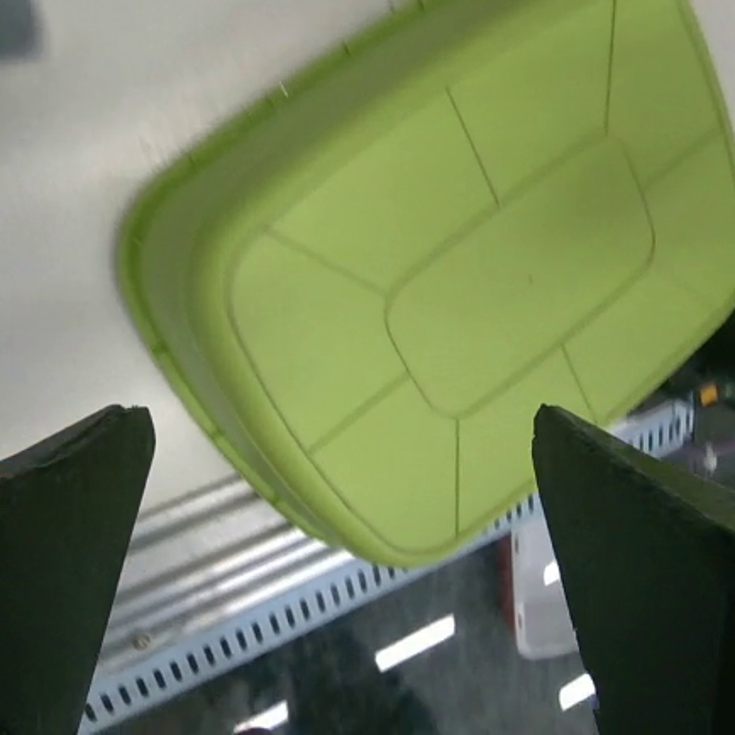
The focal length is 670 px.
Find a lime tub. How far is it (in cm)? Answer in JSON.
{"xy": [471, 243], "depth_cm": 32.5}
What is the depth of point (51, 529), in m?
0.102
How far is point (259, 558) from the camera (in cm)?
41.9
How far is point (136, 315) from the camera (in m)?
0.350
